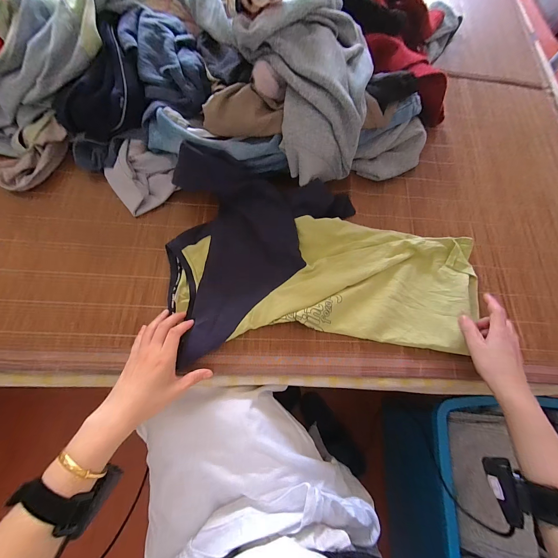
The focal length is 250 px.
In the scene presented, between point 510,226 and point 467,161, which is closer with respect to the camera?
point 510,226

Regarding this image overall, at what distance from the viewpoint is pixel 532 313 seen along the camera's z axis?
0.465m

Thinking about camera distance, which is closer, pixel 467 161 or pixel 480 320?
pixel 480 320

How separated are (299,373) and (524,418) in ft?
0.987

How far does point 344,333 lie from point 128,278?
38.0cm

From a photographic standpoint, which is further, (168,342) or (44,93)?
(44,93)

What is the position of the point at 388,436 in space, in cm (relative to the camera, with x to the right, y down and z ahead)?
(32.5, 46.7, 75.7)

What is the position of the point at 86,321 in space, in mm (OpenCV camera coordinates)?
(-305, 68, 404)

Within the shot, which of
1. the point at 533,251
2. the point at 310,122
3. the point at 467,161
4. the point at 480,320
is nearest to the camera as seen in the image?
the point at 310,122

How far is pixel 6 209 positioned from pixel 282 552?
0.691 m

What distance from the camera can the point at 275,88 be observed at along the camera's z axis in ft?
1.324

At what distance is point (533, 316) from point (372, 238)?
0.320m

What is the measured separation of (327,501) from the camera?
0.393 m

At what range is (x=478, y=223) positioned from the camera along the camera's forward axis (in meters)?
0.518

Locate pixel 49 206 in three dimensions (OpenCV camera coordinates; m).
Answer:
(-0.419, -0.132, 0.465)

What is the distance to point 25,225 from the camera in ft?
1.467

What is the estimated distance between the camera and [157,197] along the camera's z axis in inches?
18.65

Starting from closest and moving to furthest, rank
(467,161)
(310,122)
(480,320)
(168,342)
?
1. (168,342)
2. (310,122)
3. (480,320)
4. (467,161)

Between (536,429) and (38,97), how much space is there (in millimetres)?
898

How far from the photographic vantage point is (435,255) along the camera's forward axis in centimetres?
47.4

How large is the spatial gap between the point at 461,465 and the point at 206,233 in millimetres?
678

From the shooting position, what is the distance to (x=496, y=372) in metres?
0.361

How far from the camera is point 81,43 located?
405 mm
